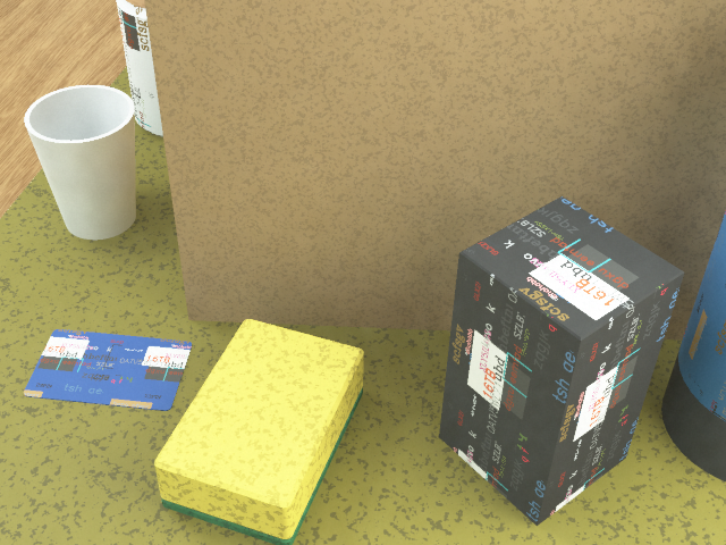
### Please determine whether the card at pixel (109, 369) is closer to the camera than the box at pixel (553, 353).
no

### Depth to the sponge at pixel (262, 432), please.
0.479 m

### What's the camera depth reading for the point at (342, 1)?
0.448 m

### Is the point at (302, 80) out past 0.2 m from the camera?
yes

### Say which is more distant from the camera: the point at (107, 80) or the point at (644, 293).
the point at (107, 80)

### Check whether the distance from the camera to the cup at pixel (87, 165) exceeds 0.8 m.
no

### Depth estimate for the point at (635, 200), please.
0.518 m

